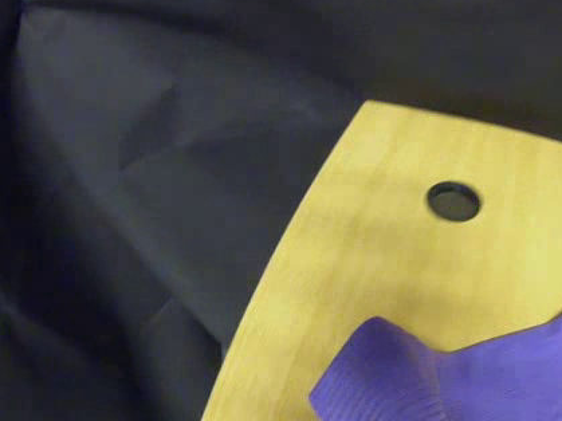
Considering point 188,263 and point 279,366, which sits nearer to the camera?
point 279,366

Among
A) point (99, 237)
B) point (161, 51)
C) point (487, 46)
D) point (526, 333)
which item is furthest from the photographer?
point (99, 237)

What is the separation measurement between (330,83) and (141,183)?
302mm

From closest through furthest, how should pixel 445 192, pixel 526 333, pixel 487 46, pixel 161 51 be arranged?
1. pixel 526 333
2. pixel 487 46
3. pixel 445 192
4. pixel 161 51

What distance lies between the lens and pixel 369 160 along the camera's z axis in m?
0.462

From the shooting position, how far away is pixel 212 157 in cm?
59.9

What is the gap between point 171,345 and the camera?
2.503ft

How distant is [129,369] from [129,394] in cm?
5.5

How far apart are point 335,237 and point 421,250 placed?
3.17 inches

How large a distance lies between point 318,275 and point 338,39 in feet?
0.886

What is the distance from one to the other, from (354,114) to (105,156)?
0.342 meters

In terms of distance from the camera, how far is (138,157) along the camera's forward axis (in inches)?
23.02

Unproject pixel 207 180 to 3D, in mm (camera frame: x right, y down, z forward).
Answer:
(-108, -52, 617)

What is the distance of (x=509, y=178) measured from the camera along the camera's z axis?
411 millimetres

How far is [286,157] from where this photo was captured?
1.958ft

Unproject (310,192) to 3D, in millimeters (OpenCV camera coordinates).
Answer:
(29, -21, 443)

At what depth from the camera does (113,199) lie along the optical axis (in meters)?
0.614

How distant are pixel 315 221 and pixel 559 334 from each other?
25.3 cm

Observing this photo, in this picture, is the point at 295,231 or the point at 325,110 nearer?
the point at 295,231

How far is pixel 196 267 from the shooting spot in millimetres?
691

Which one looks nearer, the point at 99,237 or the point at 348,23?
the point at 348,23

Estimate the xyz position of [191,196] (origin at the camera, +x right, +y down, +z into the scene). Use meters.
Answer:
(-0.134, -0.028, 0.630)

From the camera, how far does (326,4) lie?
0.376 metres
